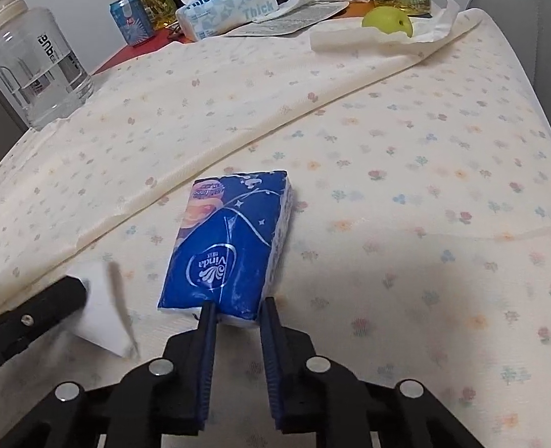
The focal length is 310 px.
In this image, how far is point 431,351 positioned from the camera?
0.106 meters

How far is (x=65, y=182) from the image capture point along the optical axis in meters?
0.239

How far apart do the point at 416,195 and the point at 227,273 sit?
106 millimetres

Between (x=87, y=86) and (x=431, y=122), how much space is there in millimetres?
439

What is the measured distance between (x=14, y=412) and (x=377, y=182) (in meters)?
0.258

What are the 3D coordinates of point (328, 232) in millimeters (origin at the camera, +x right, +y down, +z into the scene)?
(26, 4, 151)

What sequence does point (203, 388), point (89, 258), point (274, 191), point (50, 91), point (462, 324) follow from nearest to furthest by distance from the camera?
1. point (203, 388)
2. point (462, 324)
3. point (274, 191)
4. point (89, 258)
5. point (50, 91)

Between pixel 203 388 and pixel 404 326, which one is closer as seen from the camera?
pixel 203 388

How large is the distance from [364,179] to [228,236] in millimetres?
84

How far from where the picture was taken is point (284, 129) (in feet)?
0.684

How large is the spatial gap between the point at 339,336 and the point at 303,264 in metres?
0.039

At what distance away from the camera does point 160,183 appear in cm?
18.9

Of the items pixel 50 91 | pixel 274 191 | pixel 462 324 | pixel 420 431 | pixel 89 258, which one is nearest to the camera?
pixel 420 431

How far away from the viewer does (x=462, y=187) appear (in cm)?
15.0

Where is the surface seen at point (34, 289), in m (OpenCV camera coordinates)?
(-0.169, 0.047, 0.167)

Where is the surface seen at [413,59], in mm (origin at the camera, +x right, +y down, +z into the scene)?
(127, -144, 229)

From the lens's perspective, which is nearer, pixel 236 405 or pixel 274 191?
pixel 236 405

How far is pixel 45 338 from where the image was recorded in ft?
0.465

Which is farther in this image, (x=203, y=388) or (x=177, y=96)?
(x=177, y=96)

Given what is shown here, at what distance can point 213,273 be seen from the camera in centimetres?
12.3

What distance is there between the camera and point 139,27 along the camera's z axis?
48.4cm

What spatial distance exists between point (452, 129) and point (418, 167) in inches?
1.95

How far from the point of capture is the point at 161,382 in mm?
67
